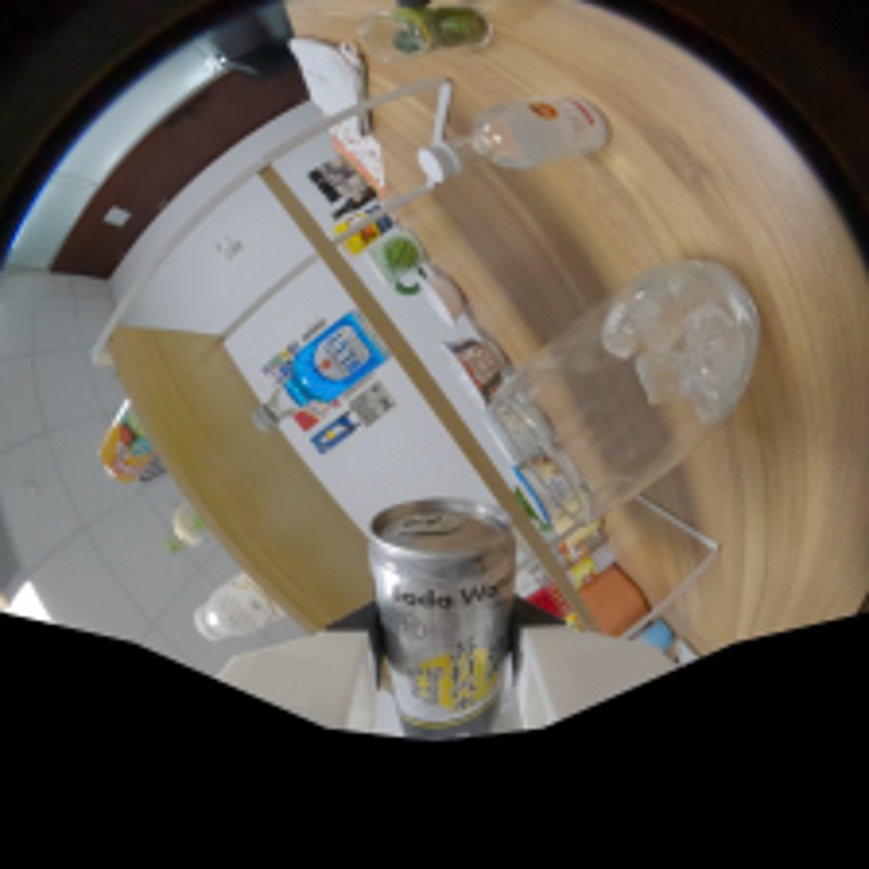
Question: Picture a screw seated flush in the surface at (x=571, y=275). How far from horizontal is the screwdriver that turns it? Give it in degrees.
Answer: 90 degrees

